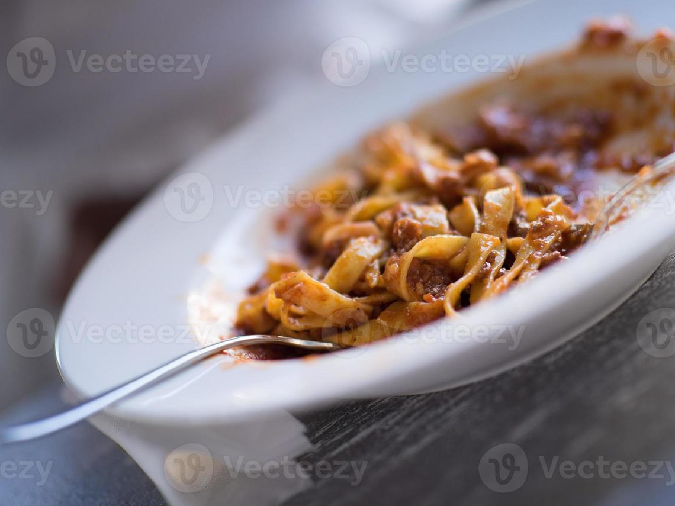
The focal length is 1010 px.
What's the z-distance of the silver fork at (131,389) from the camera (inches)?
11.9 in.

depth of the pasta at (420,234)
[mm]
360 mm.

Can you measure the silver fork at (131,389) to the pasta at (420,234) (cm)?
11.5 cm.

